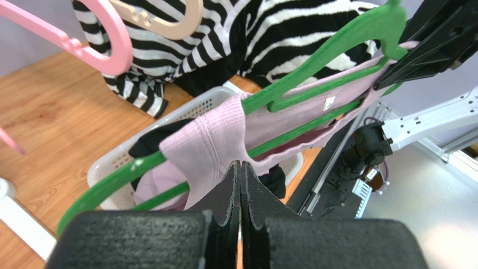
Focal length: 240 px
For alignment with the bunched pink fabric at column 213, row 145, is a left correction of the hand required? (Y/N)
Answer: Y
